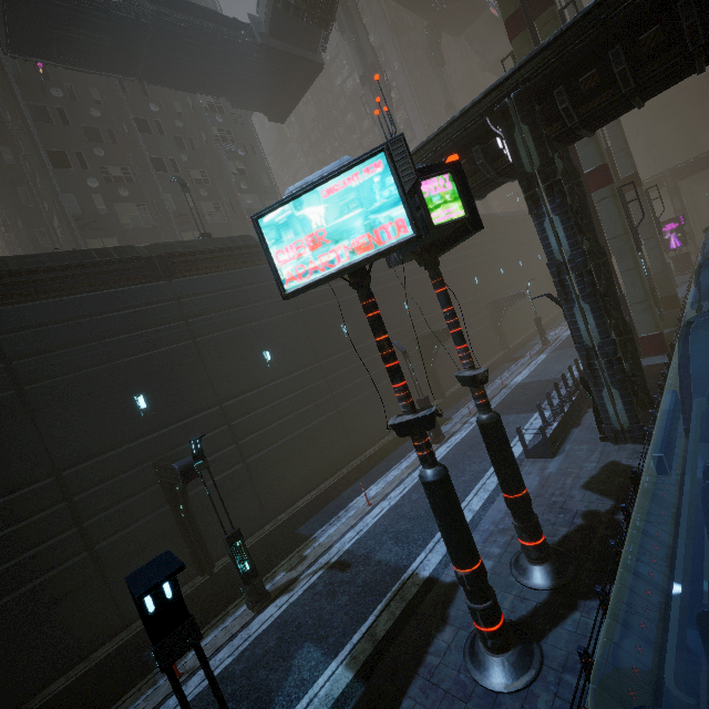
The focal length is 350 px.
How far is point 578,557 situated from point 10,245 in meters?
43.0

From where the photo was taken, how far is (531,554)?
8.24 m

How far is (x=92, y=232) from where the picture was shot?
22781 millimetres

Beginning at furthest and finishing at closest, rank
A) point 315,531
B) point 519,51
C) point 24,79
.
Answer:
point 24,79, point 519,51, point 315,531

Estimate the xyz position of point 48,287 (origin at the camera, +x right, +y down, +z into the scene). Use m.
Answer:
(-11.46, -2.51, 13.27)

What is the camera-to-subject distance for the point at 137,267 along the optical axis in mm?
15609

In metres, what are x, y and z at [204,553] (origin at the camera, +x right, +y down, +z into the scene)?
(-5.84, 7.73, 13.79)

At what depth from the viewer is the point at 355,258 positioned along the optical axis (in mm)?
5770

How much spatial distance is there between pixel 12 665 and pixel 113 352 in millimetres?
9996

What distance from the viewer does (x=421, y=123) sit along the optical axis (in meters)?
53.3

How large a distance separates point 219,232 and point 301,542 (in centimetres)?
2590

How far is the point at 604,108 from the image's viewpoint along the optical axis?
33.0 feet

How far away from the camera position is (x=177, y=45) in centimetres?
2080

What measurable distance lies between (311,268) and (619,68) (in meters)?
9.98

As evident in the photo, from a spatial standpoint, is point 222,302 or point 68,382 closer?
point 68,382

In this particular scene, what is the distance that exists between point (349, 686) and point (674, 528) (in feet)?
25.3

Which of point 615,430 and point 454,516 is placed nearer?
point 454,516

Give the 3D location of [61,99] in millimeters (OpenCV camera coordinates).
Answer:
(-19140, -16680, 23156)

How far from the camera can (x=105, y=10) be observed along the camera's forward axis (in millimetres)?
17641

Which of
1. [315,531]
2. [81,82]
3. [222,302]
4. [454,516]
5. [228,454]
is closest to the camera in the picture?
[454,516]

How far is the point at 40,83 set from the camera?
2258 centimetres

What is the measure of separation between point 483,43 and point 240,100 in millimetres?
46867

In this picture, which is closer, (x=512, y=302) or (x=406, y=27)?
(x=512, y=302)
